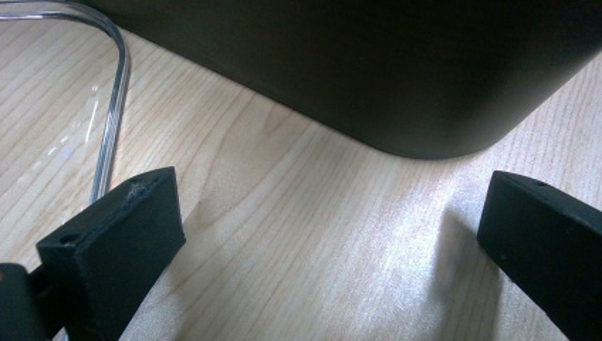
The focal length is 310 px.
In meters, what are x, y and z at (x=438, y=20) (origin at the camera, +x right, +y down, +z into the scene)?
(0.026, -0.029, 0.059)

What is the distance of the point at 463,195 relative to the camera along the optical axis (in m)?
0.10

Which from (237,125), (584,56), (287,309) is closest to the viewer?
(584,56)

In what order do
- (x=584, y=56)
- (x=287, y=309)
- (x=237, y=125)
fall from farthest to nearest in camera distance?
(x=237, y=125) → (x=287, y=309) → (x=584, y=56)

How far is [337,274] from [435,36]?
66mm

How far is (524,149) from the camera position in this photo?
10.7cm

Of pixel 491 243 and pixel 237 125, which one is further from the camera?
pixel 237 125

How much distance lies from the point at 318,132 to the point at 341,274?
4.9 cm

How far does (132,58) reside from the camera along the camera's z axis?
12.5 centimetres

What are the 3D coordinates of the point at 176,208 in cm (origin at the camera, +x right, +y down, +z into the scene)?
(-3.3, 1.0, 8.1)

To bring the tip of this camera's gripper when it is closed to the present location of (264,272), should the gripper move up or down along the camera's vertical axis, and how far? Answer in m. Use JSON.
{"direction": "down", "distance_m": 0.022}

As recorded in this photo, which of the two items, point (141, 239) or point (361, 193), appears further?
point (361, 193)

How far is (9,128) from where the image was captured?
110 millimetres

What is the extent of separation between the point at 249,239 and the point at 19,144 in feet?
0.29

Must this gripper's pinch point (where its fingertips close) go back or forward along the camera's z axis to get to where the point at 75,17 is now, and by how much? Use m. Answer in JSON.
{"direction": "forward", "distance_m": 0.019}

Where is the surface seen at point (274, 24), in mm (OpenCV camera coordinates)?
(-7, -39, 83)

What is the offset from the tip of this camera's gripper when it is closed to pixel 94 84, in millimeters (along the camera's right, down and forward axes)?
(-90, -41, 5)

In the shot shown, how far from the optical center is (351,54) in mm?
77

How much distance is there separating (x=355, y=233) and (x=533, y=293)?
4.5 cm

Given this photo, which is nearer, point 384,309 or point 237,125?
point 384,309

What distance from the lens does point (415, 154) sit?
10.2 cm

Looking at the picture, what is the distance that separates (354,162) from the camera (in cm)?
10.5

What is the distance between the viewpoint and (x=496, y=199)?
77mm

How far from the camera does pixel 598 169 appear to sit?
0.341ft

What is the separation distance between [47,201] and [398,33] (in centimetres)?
11.5

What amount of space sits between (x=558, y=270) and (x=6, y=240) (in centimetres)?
14.6

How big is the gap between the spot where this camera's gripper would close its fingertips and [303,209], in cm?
1.8
